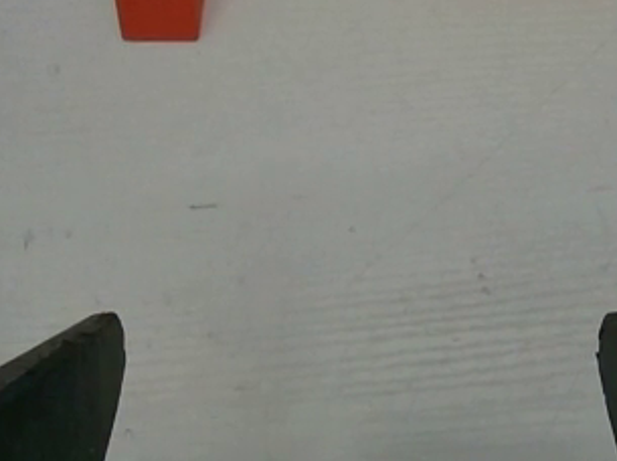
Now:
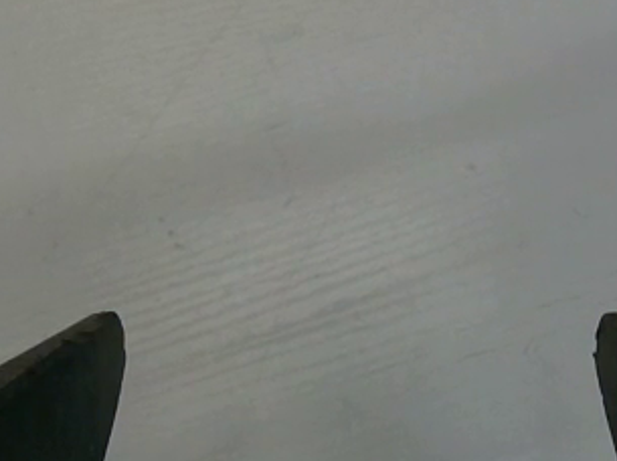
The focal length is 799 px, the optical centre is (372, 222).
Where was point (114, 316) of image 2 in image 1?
on the gripper
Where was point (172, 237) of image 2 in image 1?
[482, 280]
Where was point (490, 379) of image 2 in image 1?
out of view
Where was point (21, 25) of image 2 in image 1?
[373, 52]
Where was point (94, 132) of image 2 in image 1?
[423, 163]
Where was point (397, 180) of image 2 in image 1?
out of view
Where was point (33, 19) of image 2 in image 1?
[385, 48]
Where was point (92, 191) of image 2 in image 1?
[412, 219]
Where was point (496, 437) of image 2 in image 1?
out of view
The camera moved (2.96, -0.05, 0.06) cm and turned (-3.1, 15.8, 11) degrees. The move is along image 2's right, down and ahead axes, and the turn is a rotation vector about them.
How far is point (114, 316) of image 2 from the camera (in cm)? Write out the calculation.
Match in image 1: it moves with the camera, so can't triangulate
Estimated depth ≈ 14.3 cm
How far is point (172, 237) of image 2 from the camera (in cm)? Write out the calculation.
Match in image 1: (482, 280)
Lens distortion: small
Without the rotation = (482, 280) rotated by (3.1, -15.8, -11) degrees = (266, 236)
Parallax in x = 266 − 172 = 94 px
Pixels from centre = 266 − 372 = -106 px
Depth = (focal length × move right − pixels from centre × move ahead) / parallax = (799 × 2.96 − (-106) × 0.06) / 94 = (2365.04 − (-6.36)) / 94 = 2371.4 / 94 = 25.2 cm
